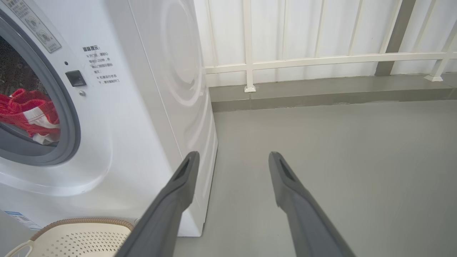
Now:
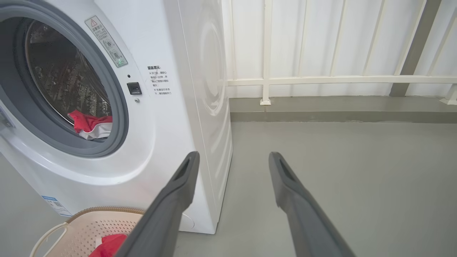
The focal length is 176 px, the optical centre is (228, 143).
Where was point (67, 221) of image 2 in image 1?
[31, 238]
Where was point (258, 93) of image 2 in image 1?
[242, 80]
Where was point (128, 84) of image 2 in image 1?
[67, 74]
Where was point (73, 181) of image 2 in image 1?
[32, 194]
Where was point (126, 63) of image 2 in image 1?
[59, 46]
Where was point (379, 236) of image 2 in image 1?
[373, 222]
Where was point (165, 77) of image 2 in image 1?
[107, 61]
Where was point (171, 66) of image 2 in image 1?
[114, 47]
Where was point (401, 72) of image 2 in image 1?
[386, 50]
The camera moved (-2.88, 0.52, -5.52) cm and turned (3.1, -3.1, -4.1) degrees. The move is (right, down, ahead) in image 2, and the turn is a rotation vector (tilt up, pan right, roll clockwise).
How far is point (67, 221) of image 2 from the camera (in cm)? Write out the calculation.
In image 1: (31, 238)
Lens distortion: too large to triangulate
Depth by eye ~ 47.6 cm
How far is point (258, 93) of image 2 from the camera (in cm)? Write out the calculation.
In image 1: (242, 80)
Lens distortion: small
With the camera's turn undone = (242, 80) rotated by (-3.1, 3.1, 4.1) degrees = (255, 92)
Parallax in x = 255 - 258 = -3 px, too small to triangulate
Depth by eye ~ 132.2 cm
